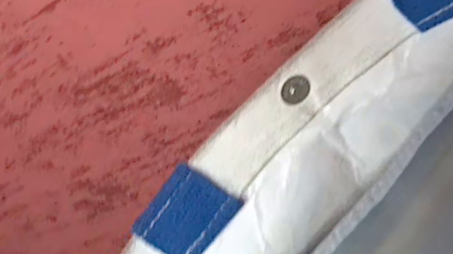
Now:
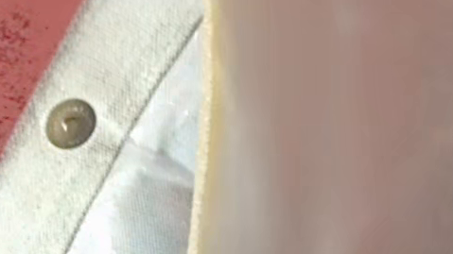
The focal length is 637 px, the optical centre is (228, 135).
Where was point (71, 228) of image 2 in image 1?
[269, 155]
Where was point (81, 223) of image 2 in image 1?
[276, 153]
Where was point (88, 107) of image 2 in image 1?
[308, 83]
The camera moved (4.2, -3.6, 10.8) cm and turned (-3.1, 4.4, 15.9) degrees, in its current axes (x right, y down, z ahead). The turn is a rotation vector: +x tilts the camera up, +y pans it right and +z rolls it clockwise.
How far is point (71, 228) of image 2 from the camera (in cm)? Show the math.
Match in image 1: (269, 155)
Lens distortion: small, but non-square pixels can throw off triangulation
Depth ≈ 17.9 cm
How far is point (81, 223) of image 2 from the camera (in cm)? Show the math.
Match in image 1: (276, 153)
Lens distortion: small, but non-square pixels can throw off triangulation
Depth ≈ 17.9 cm
